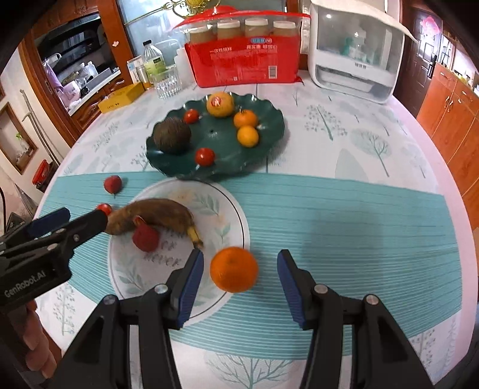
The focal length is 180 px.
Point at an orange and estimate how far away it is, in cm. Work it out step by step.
Location: (234, 269)
Endpoints: (209, 269), (259, 269)
Size in the image = 259 − 209 = 50 px
Real size ≈ 4.7 cm
Depth = focal length × real size / size in the image = 180 × 4.7 / 50 = 16.9 cm
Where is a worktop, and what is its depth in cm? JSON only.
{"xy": [344, 215], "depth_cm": 20.7}
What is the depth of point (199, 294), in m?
0.18
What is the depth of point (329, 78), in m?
0.36
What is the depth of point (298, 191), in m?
0.23
